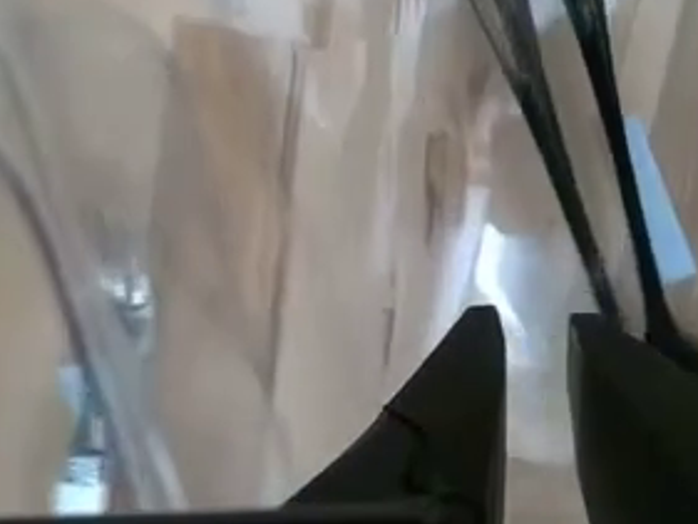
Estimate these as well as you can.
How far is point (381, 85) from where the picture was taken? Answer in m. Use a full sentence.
Judging by eye, point (381, 85) is 0.213 m from the camera.

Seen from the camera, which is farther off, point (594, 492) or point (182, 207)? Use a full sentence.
Of the two, point (594, 492) and point (182, 207), the farther is point (182, 207).

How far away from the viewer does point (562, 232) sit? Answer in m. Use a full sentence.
Looking through the camera, point (562, 232) is about 0.209 m away.

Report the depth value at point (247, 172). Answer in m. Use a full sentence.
Point (247, 172) is at a depth of 0.227 m.

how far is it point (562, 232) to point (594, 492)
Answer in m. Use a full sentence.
Point (562, 232) and point (594, 492) are 0.129 m apart.

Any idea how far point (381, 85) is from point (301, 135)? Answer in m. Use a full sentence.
The distance separating point (381, 85) and point (301, 135) is roughly 0.026 m.

